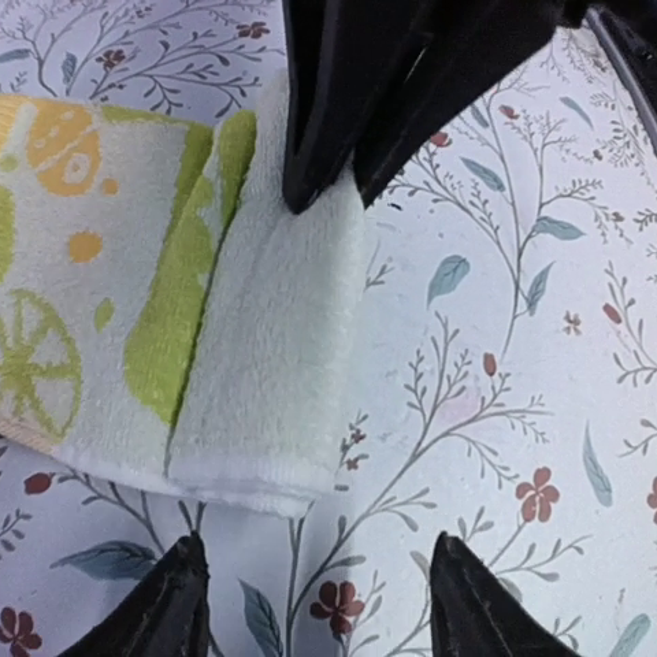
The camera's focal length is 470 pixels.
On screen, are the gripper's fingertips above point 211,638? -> Yes.
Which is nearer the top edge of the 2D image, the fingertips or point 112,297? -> Point 112,297.
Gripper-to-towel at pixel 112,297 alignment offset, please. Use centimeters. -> Left by 6.2 centimetres / up by 3.8 centimetres.
